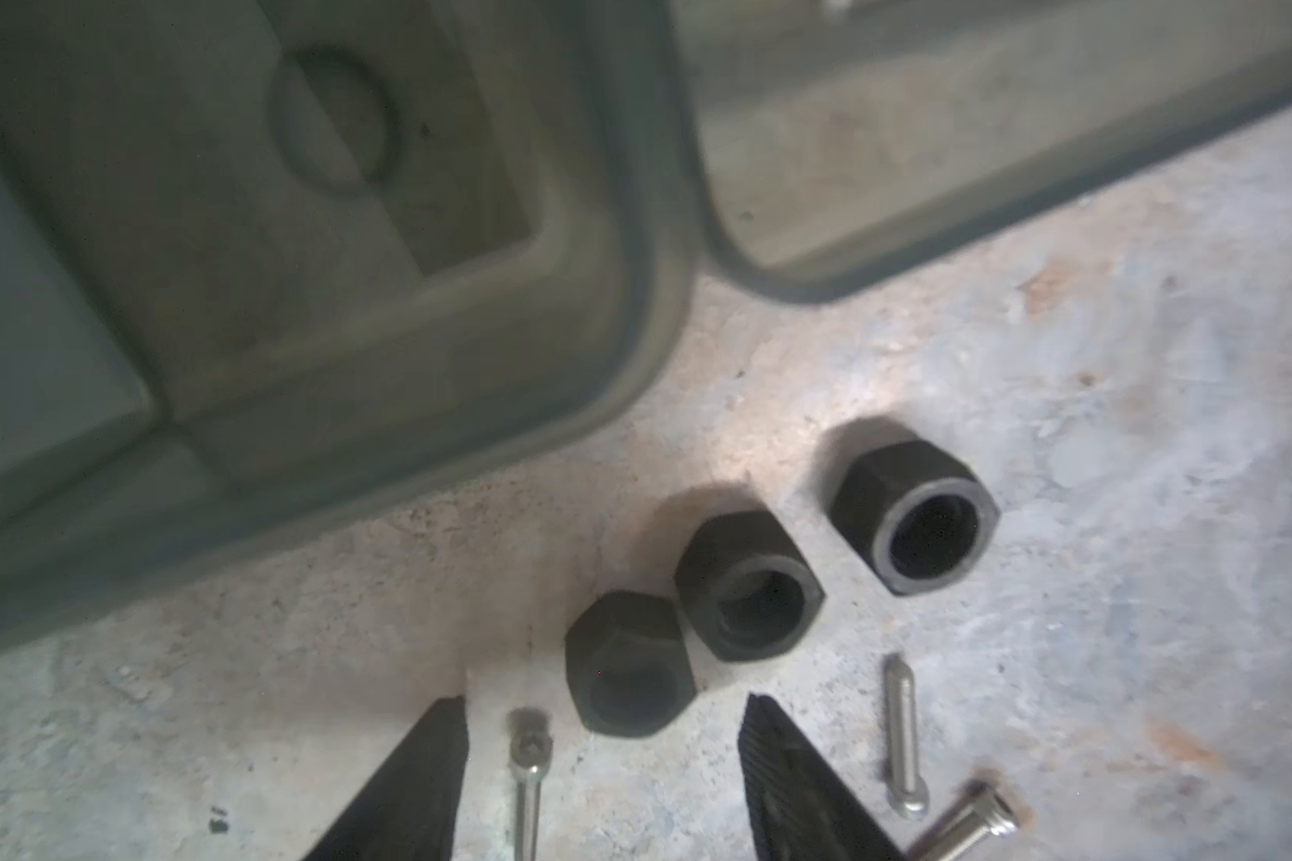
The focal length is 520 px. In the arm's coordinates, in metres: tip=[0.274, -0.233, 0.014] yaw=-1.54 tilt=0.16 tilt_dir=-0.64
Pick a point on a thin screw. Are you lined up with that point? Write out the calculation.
Thin screw: pixel (529, 760)
Where the gripper would land: (607, 719)
Offset right in the picture ≈ -0.015 m
Offset up in the picture ≈ -0.015 m
Picture right, in the arm's axes = (cos(yaw), sin(yaw)) = (cos(-1.54), sin(-1.54)) = (0.031, -1.000)
Picture up, in the arm's axes = (-sin(yaw), cos(yaw)) = (1.000, 0.031)
Move = offset right * picture right + offset up * picture up = -0.015 * (0.031, -1.000) + (-0.015) * (1.000, 0.031) = (-0.015, 0.015) m
Goal = tip + move = (0.274, -0.233) + (-0.015, 0.015) = (0.259, -0.218) m
Length of the move = sqrt((-0.015)^2 + 0.015^2) = 0.021 m
Lined up (within 0.02 m)? 0.021 >= 0.02, so no
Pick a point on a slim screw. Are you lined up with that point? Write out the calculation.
Slim screw: pixel (903, 735)
Where the gripper would land: (607, 719)
Offset right in the picture ≈ 0.063 m
Offset up in the picture ≈ -0.017 m
Picture right, in the arm's axes = (cos(yaw), sin(yaw)) = (cos(-1.54), sin(-1.54)) = (0.031, -1.000)
Picture up, in the arm's axes = (-sin(yaw), cos(yaw)) = (1.000, 0.031)
Move = offset right * picture right + offset up * picture up = 0.063 * (0.031, -1.000) + (-0.017) * (1.000, 0.031) = (-0.015, -0.064) m
Goal = tip + move = (0.274, -0.233) + (-0.015, -0.064) = (0.259, -0.297) m
Length of the move = sqrt((-0.015)^2 + (-0.064)^2) = 0.066 m
Lined up (within 0.02 m)? 0.066 >= 0.02, so no
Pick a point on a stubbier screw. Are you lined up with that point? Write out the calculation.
Stubbier screw: pixel (967, 820)
Where the gripper would land: (607, 719)
Offset right in the picture ≈ 0.085 m
Offset up in the picture ≈ -0.046 m
Picture right, in the arm's axes = (cos(yaw), sin(yaw)) = (cos(-1.54), sin(-1.54)) = (0.031, -1.000)
Picture up, in the arm's axes = (-sin(yaw), cos(yaw)) = (1.000, 0.031)
Move = offset right * picture right + offset up * picture up = 0.085 * (0.031, -1.000) + (-0.046) * (1.000, 0.031) = (-0.043, -0.086) m
Goal = tip + move = (0.274, -0.233) + (-0.043, -0.086) = (0.231, -0.319) m
Length of the move = sqrt((-0.043)^2 + (-0.086)^2) = 0.096 m
Lined up (within 0.02 m)? 0.096 >= 0.02, so no
